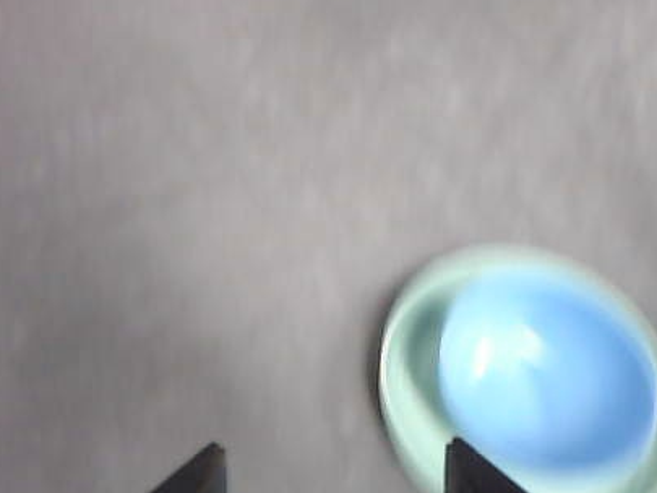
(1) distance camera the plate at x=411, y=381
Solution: The distance from the camera to the plate at x=411, y=381 is 47.5 cm.
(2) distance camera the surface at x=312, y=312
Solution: The distance from the camera to the surface at x=312, y=312 is 49.7 cm.
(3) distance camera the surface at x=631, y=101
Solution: The distance from the camera to the surface at x=631, y=101 is 67.2 cm.
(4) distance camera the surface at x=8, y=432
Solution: The distance from the camera to the surface at x=8, y=432 is 42.1 cm.
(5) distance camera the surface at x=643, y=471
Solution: The distance from the camera to the surface at x=643, y=471 is 46.8 cm.
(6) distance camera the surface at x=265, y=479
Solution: The distance from the camera to the surface at x=265, y=479 is 42.9 cm.
